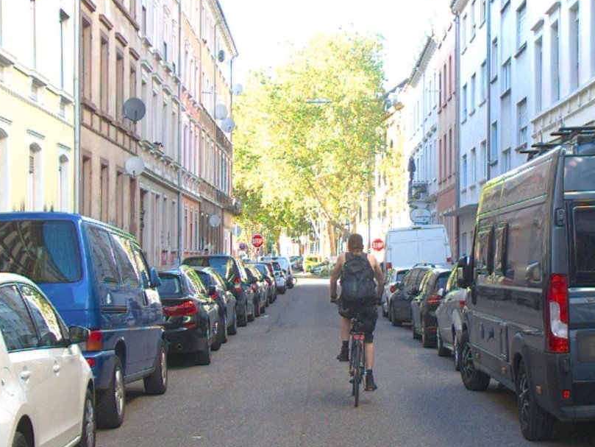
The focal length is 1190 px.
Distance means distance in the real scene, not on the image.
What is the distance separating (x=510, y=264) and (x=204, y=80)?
5163cm

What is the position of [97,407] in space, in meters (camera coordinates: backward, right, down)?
(-9.48, -1.59, 1.40)

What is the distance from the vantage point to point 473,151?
152 feet

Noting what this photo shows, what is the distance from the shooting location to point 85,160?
101 ft

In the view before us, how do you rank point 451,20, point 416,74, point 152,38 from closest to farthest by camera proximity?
point 152,38 < point 451,20 < point 416,74

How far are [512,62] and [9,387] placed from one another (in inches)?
1224

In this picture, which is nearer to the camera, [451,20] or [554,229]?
[554,229]

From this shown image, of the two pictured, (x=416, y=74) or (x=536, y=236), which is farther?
(x=416, y=74)

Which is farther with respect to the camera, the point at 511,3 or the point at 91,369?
the point at 511,3

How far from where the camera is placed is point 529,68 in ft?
110

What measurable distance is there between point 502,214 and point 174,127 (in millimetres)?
38638

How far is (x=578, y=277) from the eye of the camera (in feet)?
30.7

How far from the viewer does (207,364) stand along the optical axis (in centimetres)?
1816

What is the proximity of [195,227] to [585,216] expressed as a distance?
1883 inches

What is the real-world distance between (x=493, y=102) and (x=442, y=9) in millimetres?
17715

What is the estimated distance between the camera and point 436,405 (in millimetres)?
12715

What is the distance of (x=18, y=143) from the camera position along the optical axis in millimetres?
23897

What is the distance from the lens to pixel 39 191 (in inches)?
1019

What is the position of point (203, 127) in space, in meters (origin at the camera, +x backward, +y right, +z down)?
(-60.56, -4.75, -4.62)

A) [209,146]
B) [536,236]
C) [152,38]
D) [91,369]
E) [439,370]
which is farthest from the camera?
[209,146]

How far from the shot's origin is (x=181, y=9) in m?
50.8

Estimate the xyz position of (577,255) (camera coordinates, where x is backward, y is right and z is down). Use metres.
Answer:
(-9.29, 2.21, 0.24)

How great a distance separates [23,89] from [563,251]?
1704cm
